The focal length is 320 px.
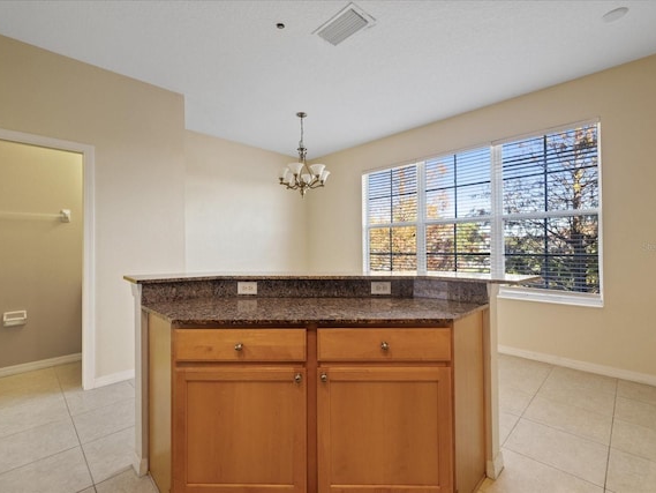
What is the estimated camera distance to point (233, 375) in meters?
1.32

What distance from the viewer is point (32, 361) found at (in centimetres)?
314

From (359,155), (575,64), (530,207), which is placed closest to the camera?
(575,64)

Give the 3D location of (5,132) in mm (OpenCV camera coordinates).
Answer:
(-2481, -876, 2367)

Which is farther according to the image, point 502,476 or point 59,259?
point 59,259

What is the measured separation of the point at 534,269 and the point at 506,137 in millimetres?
1483

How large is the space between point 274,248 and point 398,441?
4.43 meters

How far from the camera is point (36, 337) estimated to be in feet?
10.4

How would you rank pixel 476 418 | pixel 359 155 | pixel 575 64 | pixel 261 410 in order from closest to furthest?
1. pixel 261 410
2. pixel 476 418
3. pixel 575 64
4. pixel 359 155

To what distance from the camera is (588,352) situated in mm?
3152

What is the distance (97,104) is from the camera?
2.83 meters

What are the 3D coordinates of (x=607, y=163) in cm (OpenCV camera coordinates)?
(257, -77, 305)

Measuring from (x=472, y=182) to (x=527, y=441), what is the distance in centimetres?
286

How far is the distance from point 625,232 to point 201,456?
3728 millimetres

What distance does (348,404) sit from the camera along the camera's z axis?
1.34 meters

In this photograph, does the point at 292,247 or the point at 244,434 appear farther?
the point at 292,247

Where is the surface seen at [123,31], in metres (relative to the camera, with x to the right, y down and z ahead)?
(-1.57, -1.64, 2.39)

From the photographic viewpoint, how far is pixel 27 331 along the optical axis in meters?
3.13

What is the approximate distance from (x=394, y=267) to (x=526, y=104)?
254 cm

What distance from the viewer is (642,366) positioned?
2.87m

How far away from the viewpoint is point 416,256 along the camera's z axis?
4.59 meters

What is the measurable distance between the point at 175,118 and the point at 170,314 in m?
2.72

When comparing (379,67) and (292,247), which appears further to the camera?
(292,247)
